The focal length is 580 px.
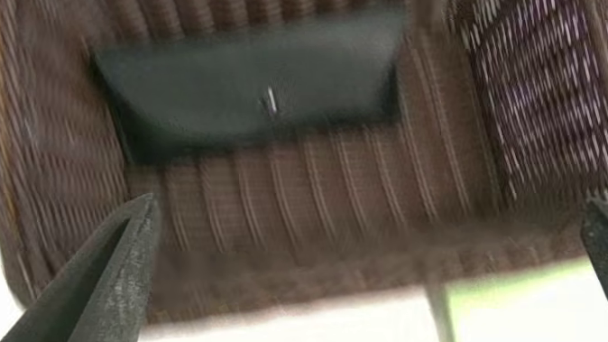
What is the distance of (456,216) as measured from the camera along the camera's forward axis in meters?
0.35

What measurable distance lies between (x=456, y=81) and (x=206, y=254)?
7.58 inches

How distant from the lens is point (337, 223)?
0.35 meters

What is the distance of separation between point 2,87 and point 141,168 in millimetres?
101

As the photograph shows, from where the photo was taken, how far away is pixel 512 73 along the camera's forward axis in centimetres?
34.8

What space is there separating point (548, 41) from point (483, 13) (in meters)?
0.06

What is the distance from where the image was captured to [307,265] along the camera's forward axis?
265 mm

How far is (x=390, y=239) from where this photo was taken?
1.071 ft

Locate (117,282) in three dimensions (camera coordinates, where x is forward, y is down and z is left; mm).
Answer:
(95, 18, 30)

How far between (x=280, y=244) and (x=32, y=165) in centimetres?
13.9

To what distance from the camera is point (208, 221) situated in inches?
13.64

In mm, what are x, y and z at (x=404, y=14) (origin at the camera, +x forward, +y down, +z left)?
(348, -90, -59)

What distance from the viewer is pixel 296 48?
13.08 inches

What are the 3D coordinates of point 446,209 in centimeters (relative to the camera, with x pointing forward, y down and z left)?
(35.3, 2.4, -8.7)

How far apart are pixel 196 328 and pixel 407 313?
0.13 metres

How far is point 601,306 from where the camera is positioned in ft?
1.14

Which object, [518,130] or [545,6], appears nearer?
[545,6]

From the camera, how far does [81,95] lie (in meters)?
0.32

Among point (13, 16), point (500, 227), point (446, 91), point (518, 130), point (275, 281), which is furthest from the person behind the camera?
point (446, 91)

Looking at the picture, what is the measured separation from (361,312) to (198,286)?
12.9 centimetres

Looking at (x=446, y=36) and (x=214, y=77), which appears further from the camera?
(x=446, y=36)

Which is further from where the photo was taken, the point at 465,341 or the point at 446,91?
the point at 446,91

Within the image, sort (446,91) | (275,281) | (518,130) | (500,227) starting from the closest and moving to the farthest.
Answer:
(275,281) → (500,227) → (518,130) → (446,91)
